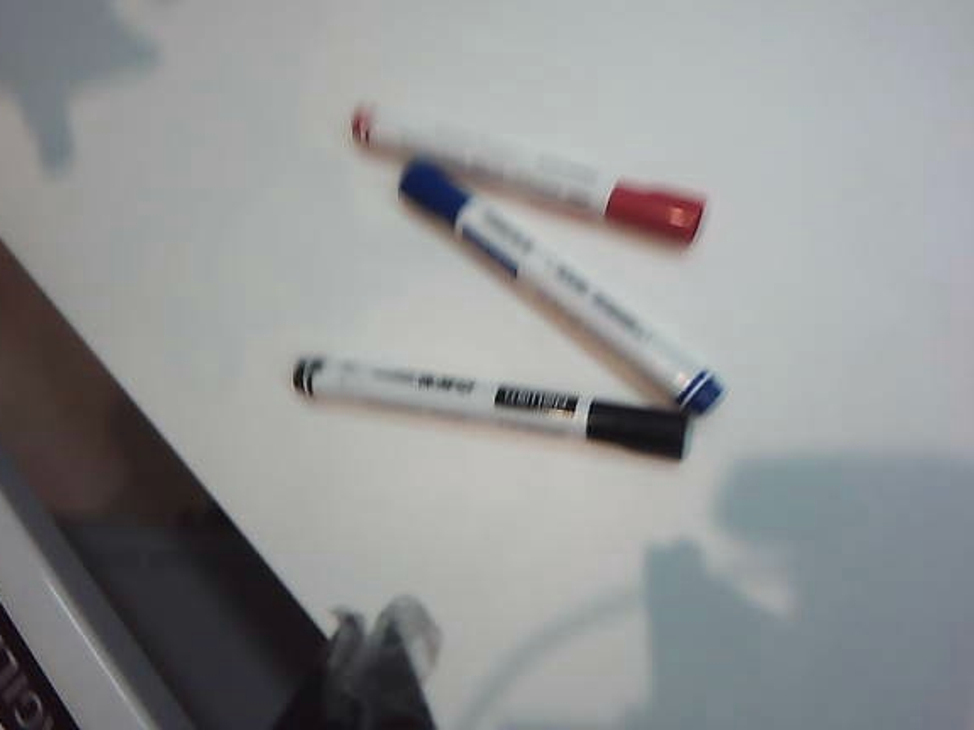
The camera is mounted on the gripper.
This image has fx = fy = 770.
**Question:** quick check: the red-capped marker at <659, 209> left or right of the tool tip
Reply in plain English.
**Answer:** Right for the red-capped marker at <659, 209>.

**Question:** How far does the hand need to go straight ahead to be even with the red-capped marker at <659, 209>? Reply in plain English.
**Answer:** Something like 18.9 cm.

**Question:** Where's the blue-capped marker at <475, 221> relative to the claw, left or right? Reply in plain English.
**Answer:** I'm going with right.

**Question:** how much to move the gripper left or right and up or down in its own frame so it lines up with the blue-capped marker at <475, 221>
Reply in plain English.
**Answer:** Go 1.6 cm right and 3.7 cm down.

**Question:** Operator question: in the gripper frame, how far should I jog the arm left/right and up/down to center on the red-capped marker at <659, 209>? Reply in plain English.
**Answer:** You'd move 8.0 cm right and 2.5 cm down.

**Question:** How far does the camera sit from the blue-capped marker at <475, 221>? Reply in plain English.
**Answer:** Around 28.8 cm.

